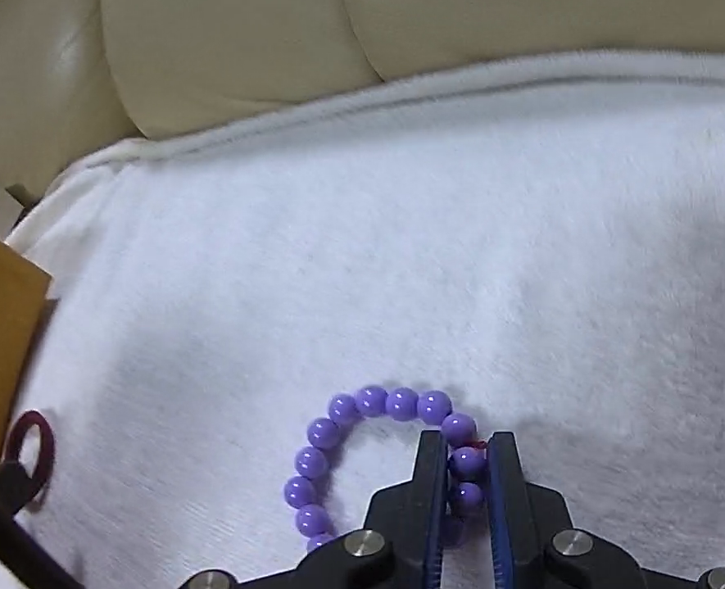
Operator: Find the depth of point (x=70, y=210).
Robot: 14.1 in
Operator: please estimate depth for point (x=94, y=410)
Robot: 8.1 in
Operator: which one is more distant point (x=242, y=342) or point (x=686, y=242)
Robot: point (x=242, y=342)
